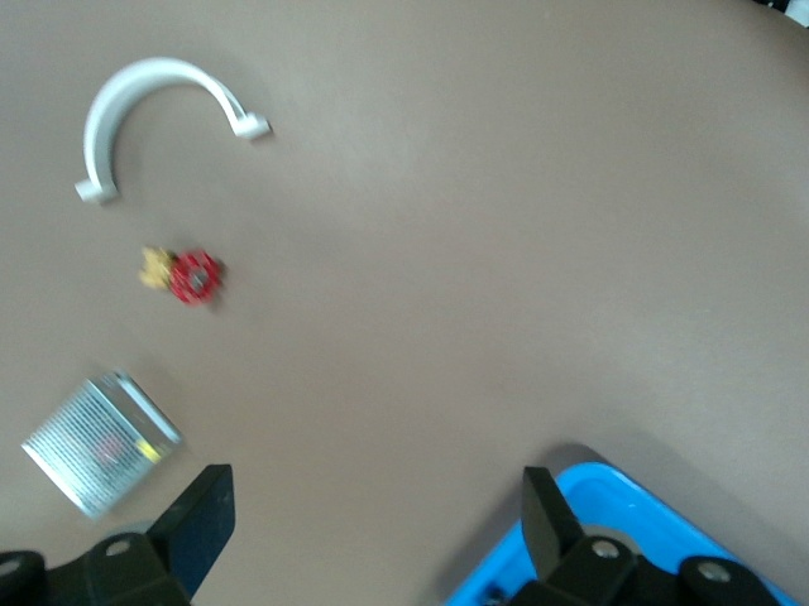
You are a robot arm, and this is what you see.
In this picture, how far from the camera is the small red handwheel located at x=195, y=272 in cm? -> 45.6cm.
Am I right that the small red handwheel located at x=195, y=272 is wider than 2.1cm? -> Yes.
